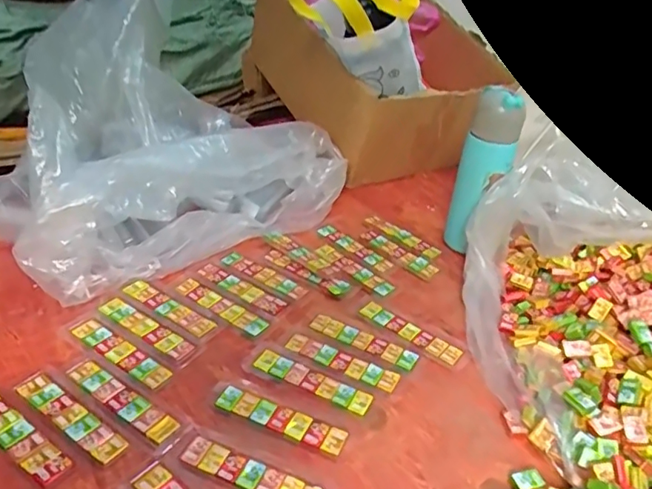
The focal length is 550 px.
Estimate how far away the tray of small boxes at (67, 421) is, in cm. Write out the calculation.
Edge pixels: (26, 379), (118, 456)
Actual size: about 10.0 cm
Size in the image = sqrt((118 - 26)^2 + (456 - 379)^2) = 120 px
Distance = focal length * actual size / size in the image = 550 * 10.0 / 120 = 45.8 cm
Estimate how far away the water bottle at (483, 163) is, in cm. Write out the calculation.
Edge pixels: (509, 89), (455, 251)
Actual size: about 21.9 cm
Size in the image = sqrt((509 - 455)^2 + (251 - 89)^2) = 171 px
Distance = focal length * actual size / size in the image = 550 * 21.9 / 171 = 70.4 cm
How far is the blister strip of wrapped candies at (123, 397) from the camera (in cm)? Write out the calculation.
Edge pixels: (73, 366), (170, 435)
Actual size: about 10.4 cm
Size in the image = sqrt((170 - 73)^2 + (435 - 366)^2) = 119 px
Distance = focal length * actual size / size in the image = 550 * 10.4 / 119 = 48.1 cm
